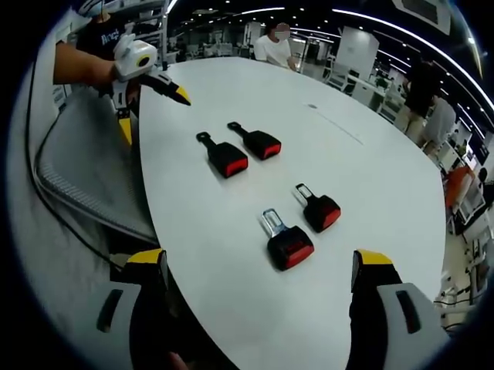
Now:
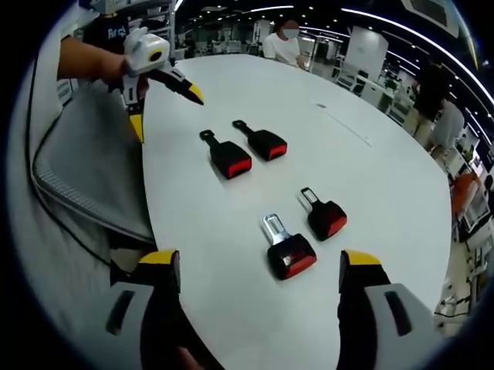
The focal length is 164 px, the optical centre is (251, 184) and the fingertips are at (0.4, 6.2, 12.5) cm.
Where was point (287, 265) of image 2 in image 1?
[286, 256]
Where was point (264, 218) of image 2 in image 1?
[262, 213]
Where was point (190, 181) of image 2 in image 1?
[189, 181]
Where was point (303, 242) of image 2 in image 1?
[301, 233]
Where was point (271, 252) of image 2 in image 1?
[270, 244]
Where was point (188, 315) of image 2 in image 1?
[193, 310]
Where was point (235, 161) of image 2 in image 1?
[232, 161]
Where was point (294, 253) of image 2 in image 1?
[292, 244]
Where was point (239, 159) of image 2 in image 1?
[236, 158]
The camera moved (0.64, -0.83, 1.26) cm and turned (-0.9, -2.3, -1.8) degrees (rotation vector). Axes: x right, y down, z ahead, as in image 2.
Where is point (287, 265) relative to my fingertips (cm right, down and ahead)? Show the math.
Match in image 1: (286, 256)
Lens distortion: too large to triangulate
Estimated depth ≈ 17.3 cm
Right of the camera ≈ 4.3 cm
Down from the camera ≈ 9.6 cm
Offset = (right, down, depth) - fingertips = (4.3, 9.6, 17.3) - (0.4, 6.2, 12.5) = (3.9, 3.4, 4.8) cm
Between the fingers? no
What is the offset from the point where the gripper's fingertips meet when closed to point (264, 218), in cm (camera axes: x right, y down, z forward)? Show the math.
Match in image 1: (262, 213)
Lens distortion: small
With the camera's turn undone = (262, 213) rotated by (0.9, 2.3, 1.8) degrees = (268, 211)
Parallax in y = 211 - 218 = -7 px, too small to triangulate
Estimated depth ≈ 24.2 cm
Right of the camera = (x - centre x) · depth / focal length = (264 - 251) · 24.2 / 164 = 1.9 cm
Down from the camera = (y - centre y) · depth / focal length = (218 - 184) · 24.2 / 164 = 5.0 cm
Offset = (right, down, depth) - fingertips = (1.9, 5.0, 24.2) - (0.4, 6.2, 12.5) = (1.5, -1.2, 11.7) cm
Between the fingers? no
